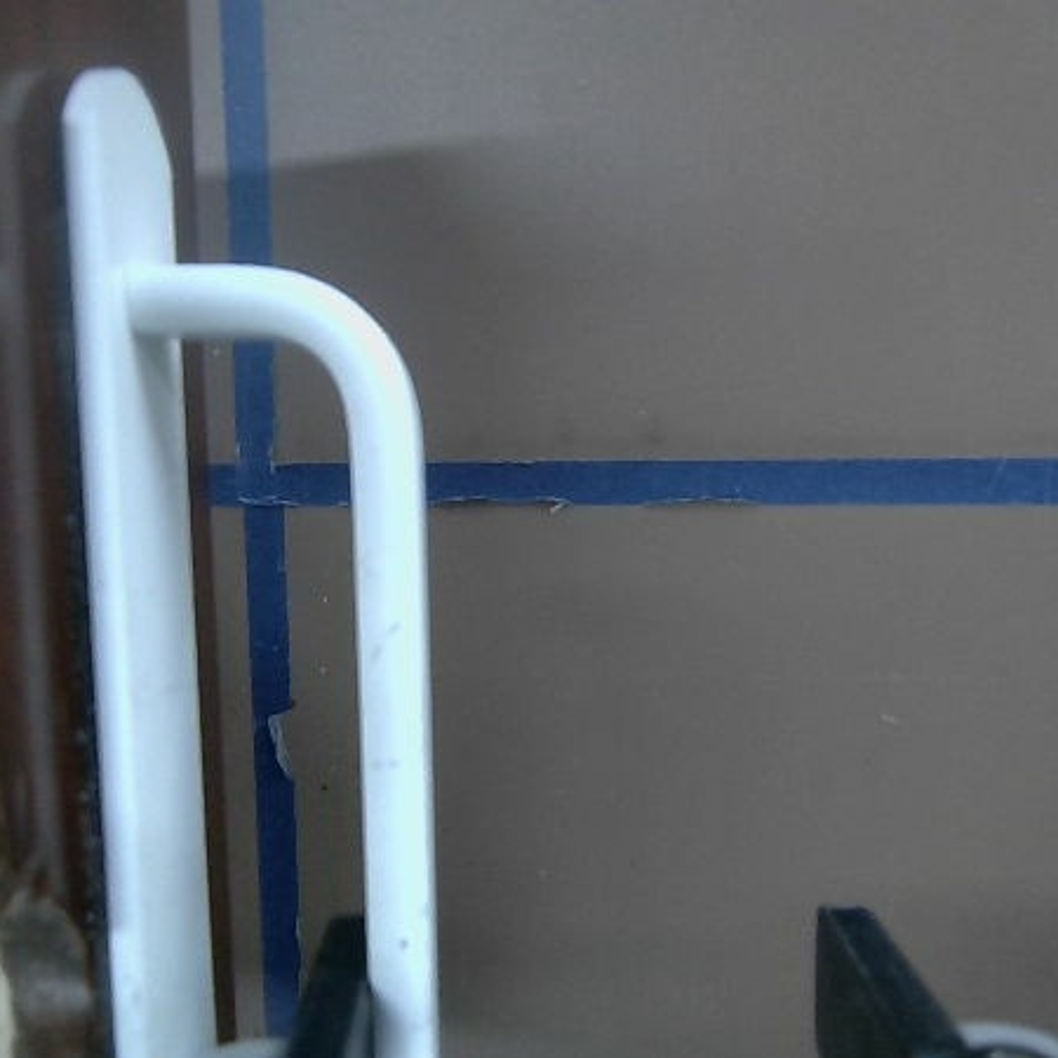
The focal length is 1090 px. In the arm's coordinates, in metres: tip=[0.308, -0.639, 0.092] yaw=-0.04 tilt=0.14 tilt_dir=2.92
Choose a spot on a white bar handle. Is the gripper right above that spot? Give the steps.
White bar handle: pixel (386, 704)
Going straight down, the gripper lands at: (630, 792)
Error right in the picture ≈ -0.027 m
Error up in the picture ≈ 0.043 m
Picture right, in the arm's axes = (cos(yaw), sin(yaw)) = (cos(-0.04), sin(-0.04)) = (0.999, -0.040)
Picture up, in the arm's axes = (-sin(yaw), cos(yaw)) = (0.040, 0.999)
Move = error right × picture right + error up × picture up = -0.027 × (0.999, -0.040) + 0.043 × (0.040, 0.999) = (-0.025, 0.044) m
New position = tip + move = (0.308, -0.639) + (-0.025, 0.044) = (0.283, -0.595) m
Length of the move = √((-0.025)² + 0.044²) = 0.051 m
Lined up (within 0.02 m)? 0.051 ≥ 0.02, so no
